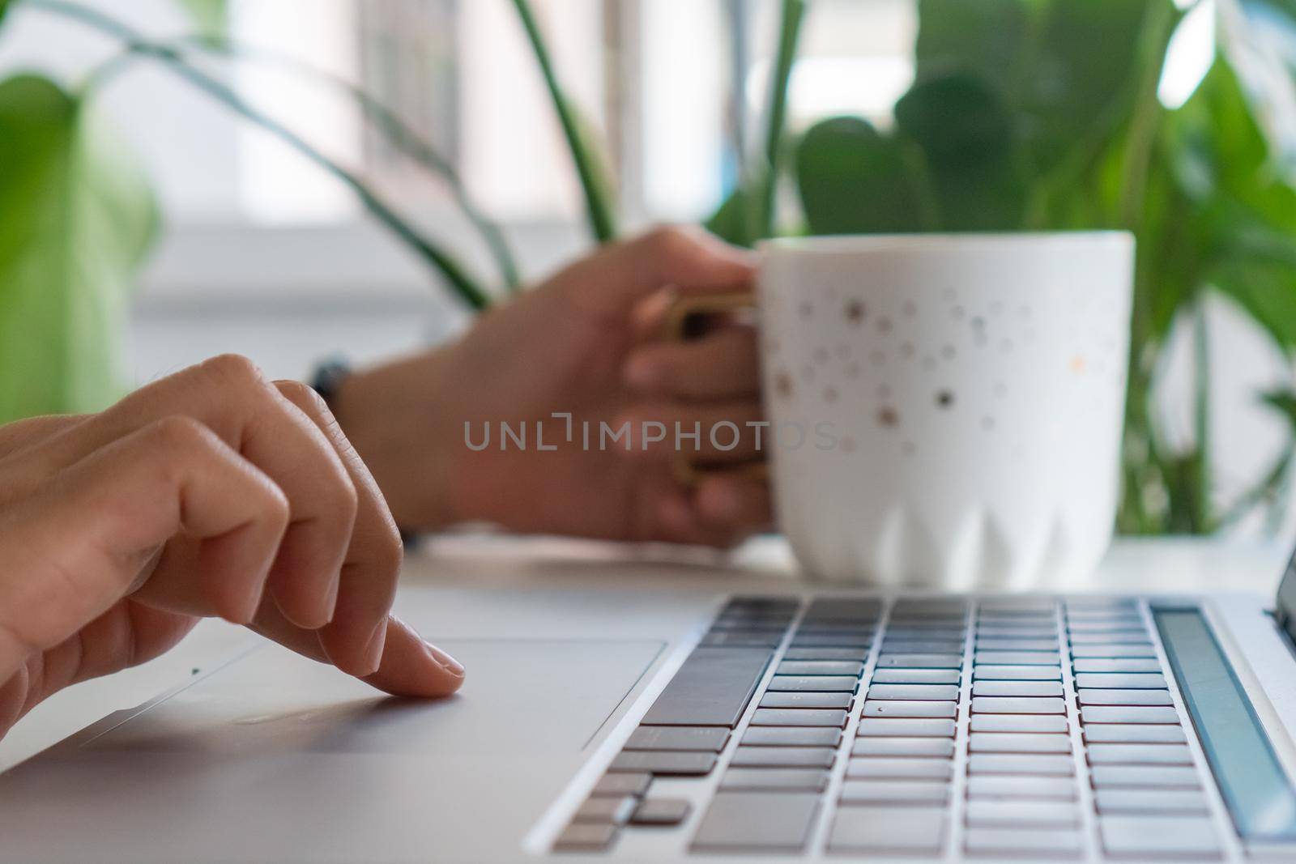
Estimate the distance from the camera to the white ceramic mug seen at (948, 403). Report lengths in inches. 19.6 inches
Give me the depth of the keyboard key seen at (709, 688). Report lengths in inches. 15.6 inches
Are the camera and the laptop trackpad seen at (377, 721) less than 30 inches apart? Yes
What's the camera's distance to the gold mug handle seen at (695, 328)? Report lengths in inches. 23.0 inches
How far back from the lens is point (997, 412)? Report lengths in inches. 19.6 inches
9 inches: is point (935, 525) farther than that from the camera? Yes
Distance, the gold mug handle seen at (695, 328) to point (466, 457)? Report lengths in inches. 3.5 inches
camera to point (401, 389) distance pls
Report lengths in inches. 25.6 inches
